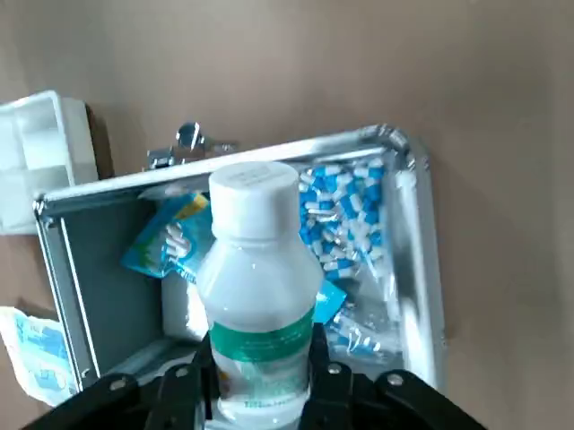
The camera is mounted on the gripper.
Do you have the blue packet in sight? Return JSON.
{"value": true}
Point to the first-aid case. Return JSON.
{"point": [421, 260]}
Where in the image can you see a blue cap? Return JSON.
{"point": null}
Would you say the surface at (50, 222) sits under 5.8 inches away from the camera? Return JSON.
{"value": false}
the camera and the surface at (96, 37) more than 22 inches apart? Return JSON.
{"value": false}
